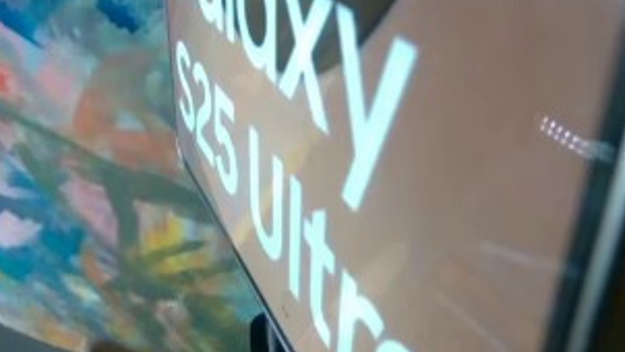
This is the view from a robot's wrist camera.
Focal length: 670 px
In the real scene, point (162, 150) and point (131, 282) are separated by 443 millimetres, point to point.
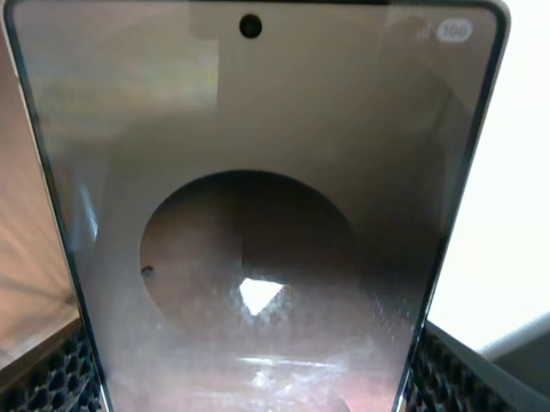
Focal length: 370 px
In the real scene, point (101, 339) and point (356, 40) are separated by 84 millimetres, point to point.
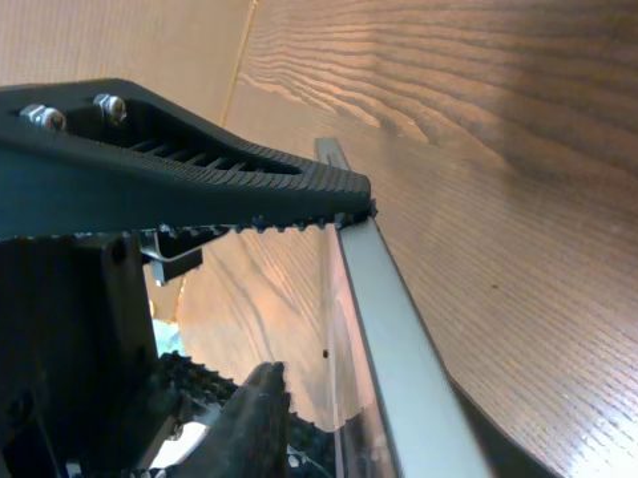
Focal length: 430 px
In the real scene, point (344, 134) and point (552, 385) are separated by 260 millimetres, point to point.
